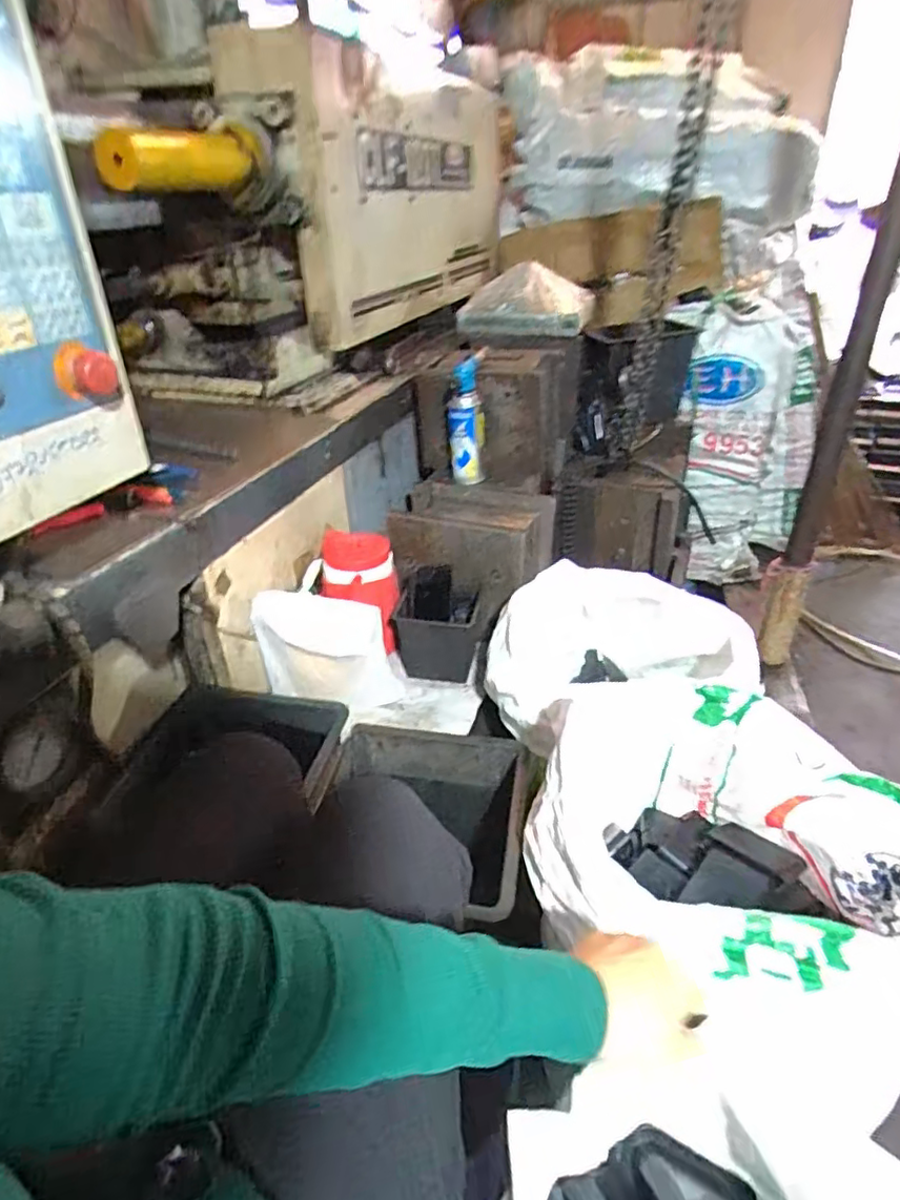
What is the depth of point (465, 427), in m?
1.24
